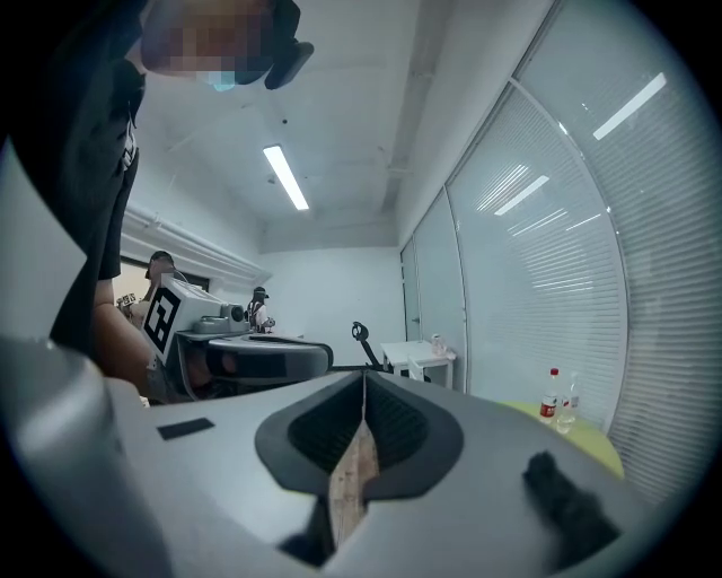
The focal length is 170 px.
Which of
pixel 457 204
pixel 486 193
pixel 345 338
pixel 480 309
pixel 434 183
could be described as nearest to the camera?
pixel 486 193

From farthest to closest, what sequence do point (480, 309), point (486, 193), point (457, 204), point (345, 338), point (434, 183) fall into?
point (345, 338) > point (434, 183) > point (457, 204) > point (480, 309) > point (486, 193)

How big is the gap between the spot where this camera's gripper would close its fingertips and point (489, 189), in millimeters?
1421

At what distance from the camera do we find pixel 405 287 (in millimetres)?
3337

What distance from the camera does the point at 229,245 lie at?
2634 millimetres

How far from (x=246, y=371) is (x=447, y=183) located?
78.20 inches

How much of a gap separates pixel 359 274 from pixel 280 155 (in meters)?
2.508

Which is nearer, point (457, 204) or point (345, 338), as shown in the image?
point (457, 204)

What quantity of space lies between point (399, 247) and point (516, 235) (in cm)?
279.7

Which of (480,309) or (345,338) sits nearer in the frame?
(480,309)

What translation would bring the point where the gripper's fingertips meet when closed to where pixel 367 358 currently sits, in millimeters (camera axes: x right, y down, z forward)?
(106, 1381, 3215)

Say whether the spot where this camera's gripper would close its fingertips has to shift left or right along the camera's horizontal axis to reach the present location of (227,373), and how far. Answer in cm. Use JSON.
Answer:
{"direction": "left", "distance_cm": 9.9}

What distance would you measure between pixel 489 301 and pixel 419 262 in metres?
1.499

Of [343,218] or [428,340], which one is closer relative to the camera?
[428,340]

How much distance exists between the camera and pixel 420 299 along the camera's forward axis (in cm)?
248.1

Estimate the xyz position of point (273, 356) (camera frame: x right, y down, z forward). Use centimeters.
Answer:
(-6.7, 5.1, 11.5)

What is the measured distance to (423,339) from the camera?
2332mm

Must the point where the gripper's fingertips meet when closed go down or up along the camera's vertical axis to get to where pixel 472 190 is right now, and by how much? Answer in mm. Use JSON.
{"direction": "up", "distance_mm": 837}

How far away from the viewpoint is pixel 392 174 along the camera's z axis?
8.657 feet

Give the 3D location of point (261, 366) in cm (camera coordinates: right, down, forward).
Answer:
(-7.6, 5.9, 11.1)

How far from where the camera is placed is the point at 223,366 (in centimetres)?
10.5

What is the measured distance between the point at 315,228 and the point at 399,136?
2.491 meters

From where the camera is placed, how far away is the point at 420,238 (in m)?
2.394

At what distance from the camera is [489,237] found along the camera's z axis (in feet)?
3.332

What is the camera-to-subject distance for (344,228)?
3.657 metres

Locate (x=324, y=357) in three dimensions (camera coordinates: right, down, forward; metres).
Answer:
(-0.031, 0.056, 0.132)

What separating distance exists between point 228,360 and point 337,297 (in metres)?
3.390
